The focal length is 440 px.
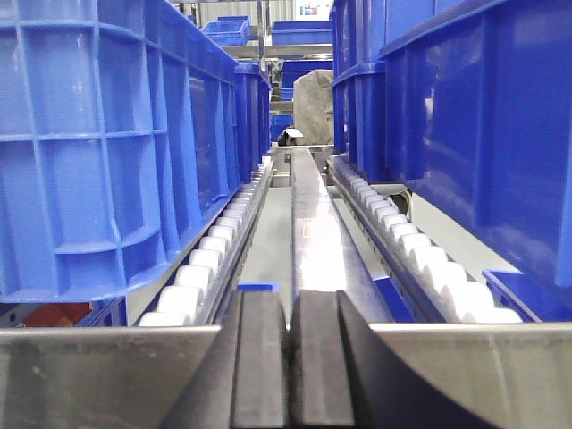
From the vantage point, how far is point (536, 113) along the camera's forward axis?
0.245 metres

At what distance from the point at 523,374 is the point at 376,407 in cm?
13.6

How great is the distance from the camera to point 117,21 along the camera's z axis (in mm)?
226

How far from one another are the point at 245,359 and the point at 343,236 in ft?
0.853

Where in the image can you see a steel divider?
(313, 224)

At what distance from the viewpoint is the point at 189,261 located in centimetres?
34.3

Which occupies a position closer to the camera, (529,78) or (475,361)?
(475,361)

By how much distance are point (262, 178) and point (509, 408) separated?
592mm

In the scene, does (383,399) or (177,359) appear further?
(177,359)

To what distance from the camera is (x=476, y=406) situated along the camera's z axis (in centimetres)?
17.3

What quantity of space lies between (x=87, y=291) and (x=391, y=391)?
0.685 feet

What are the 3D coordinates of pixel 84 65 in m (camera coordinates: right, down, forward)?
(-0.096, -0.064, 0.213)

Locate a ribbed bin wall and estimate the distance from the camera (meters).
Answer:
(108, 144), 0.225 meters

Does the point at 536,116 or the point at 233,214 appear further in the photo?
the point at 233,214

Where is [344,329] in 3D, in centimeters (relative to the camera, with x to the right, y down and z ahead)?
(1.2, 2.6, 8.9)

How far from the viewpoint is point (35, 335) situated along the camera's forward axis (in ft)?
0.584

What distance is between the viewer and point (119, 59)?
0.759 feet

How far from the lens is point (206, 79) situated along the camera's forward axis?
1.343ft

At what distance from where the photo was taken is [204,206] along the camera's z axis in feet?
1.339
